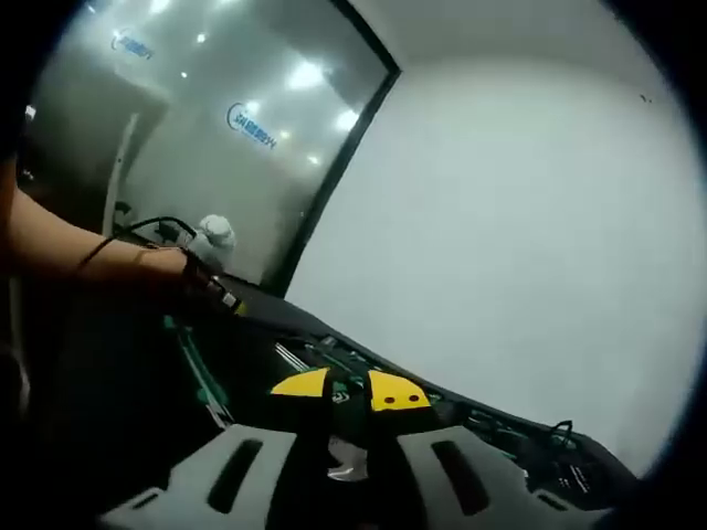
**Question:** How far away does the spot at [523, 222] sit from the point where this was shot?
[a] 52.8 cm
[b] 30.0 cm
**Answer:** a

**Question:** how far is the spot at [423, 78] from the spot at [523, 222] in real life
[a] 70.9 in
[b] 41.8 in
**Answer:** b

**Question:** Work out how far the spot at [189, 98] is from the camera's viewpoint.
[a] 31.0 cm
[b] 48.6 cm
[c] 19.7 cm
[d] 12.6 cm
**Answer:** b

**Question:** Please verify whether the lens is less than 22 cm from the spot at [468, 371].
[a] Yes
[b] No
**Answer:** b

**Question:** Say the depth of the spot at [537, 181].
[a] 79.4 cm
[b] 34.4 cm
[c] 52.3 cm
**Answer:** c

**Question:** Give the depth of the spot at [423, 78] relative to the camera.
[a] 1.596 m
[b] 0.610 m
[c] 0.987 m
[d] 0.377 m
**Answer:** c

